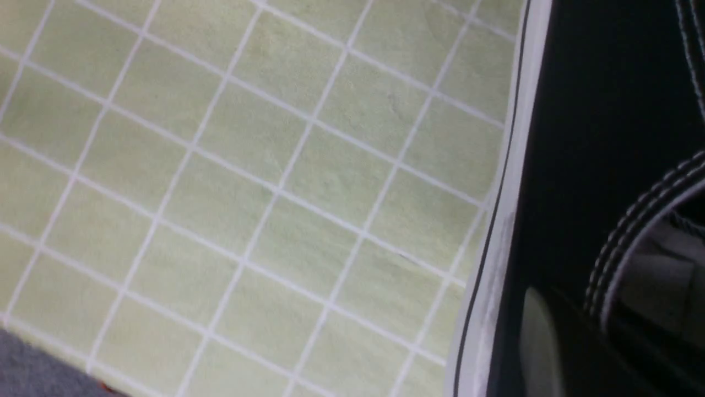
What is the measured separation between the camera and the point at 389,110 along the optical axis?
0.248 m

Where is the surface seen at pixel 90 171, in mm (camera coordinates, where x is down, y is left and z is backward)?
(-16, 132, -253)

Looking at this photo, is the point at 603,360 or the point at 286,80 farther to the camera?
the point at 286,80

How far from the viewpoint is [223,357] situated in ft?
0.823

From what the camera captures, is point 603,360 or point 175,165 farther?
point 175,165

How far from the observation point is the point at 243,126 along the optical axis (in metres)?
0.250

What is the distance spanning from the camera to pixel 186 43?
0.826ft

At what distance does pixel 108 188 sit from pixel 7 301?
0.078m

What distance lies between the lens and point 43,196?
254 mm

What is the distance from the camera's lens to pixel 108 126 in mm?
253

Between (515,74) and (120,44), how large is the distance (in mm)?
198

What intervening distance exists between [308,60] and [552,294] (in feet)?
0.586

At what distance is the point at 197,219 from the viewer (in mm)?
251

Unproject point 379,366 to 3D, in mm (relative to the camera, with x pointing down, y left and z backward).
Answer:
(81, -13, -248)

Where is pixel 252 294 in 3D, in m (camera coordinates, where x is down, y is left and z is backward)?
(0.046, 0.050, -0.250)

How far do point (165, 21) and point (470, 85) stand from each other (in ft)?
0.510

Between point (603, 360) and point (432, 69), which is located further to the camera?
point (432, 69)

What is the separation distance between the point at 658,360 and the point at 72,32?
281mm

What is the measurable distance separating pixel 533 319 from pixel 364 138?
0.502 feet

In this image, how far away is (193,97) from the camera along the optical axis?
25.1 cm

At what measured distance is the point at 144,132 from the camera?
0.252 m
